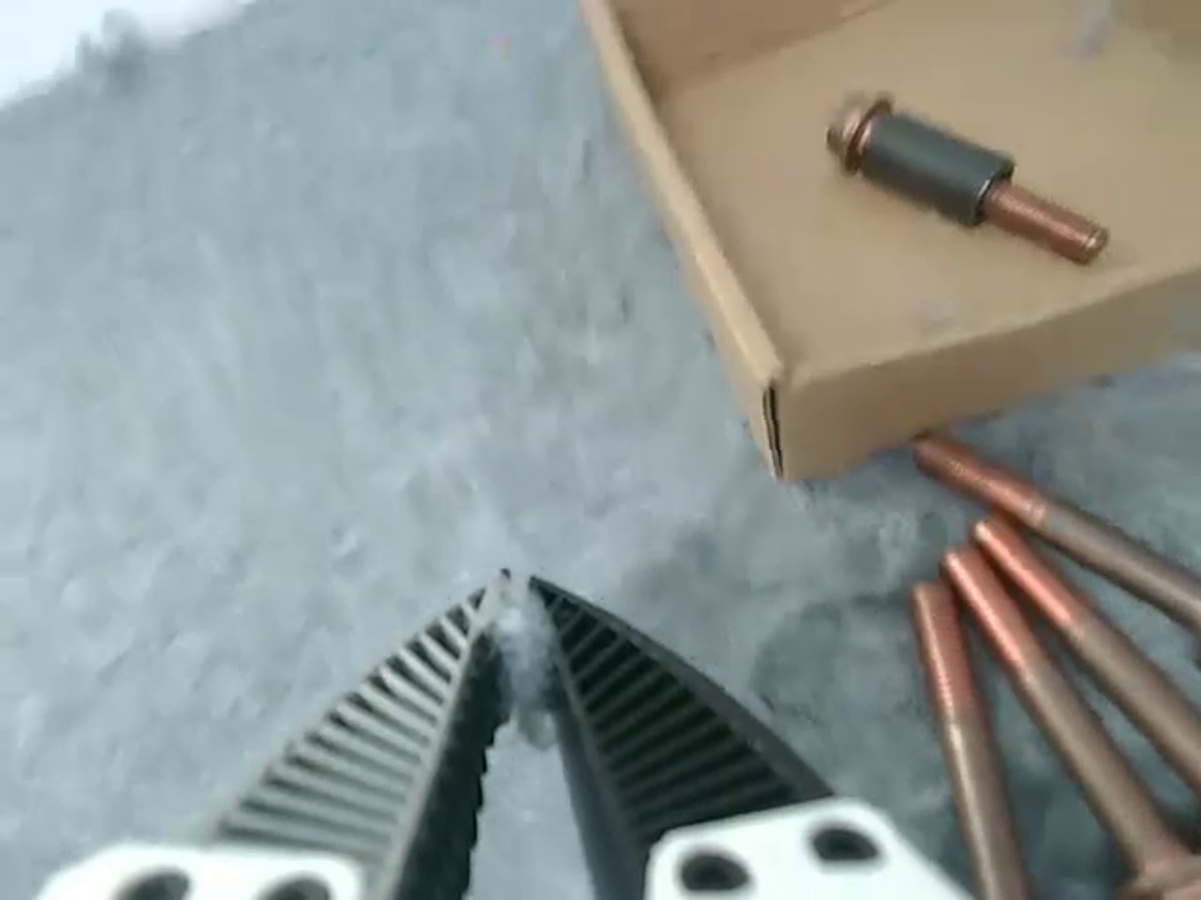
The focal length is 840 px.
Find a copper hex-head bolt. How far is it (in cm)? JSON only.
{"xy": [907, 154], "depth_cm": 21.2}
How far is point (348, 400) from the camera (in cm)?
23.0
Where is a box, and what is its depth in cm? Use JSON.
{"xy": [873, 319], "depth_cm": 20.8}
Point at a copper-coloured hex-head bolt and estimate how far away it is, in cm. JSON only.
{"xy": [1153, 702], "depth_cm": 15.5}
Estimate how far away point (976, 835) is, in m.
0.15
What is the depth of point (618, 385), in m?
0.21
